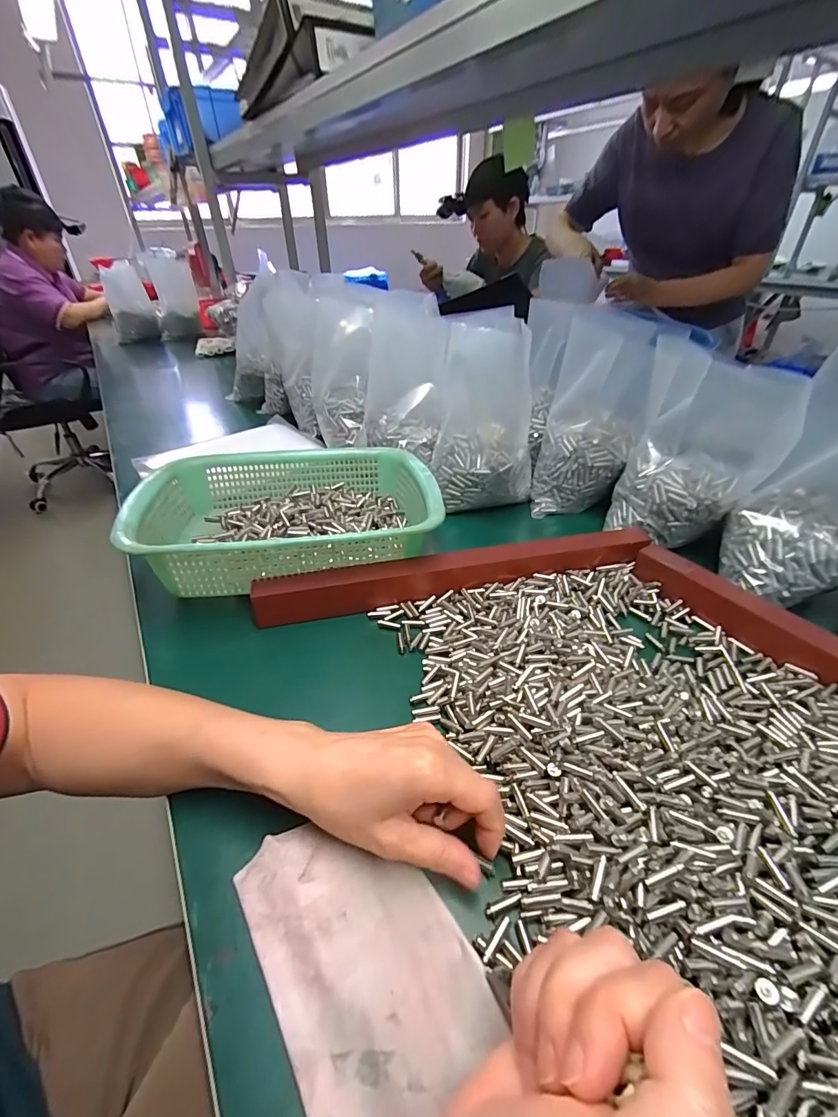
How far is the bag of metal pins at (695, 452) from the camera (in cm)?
45.9
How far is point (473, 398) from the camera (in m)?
0.521
